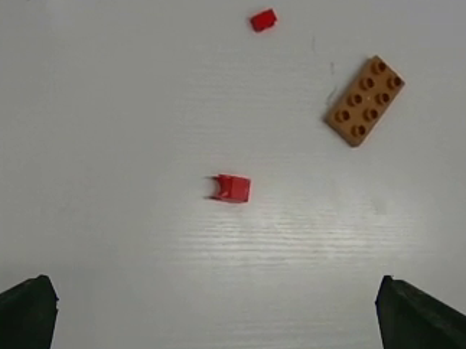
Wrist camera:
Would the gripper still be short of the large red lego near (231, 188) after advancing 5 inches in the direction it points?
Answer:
Yes
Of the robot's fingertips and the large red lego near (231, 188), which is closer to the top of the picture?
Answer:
The large red lego near (231, 188)
